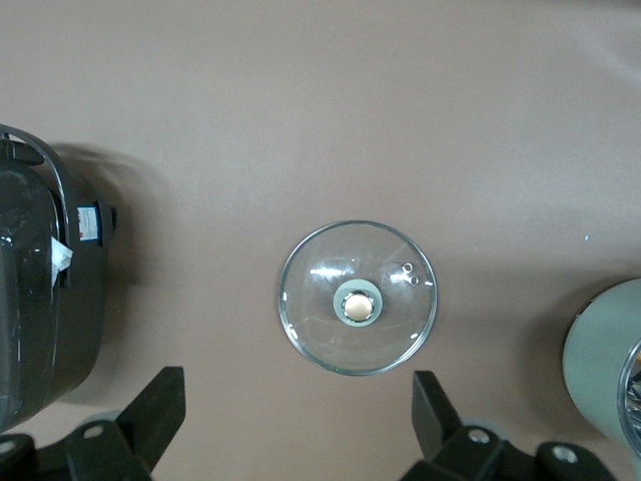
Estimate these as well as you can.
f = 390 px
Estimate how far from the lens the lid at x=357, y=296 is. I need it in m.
Approximately 0.538 m.
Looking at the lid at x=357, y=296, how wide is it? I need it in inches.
Just about 9.4 in.
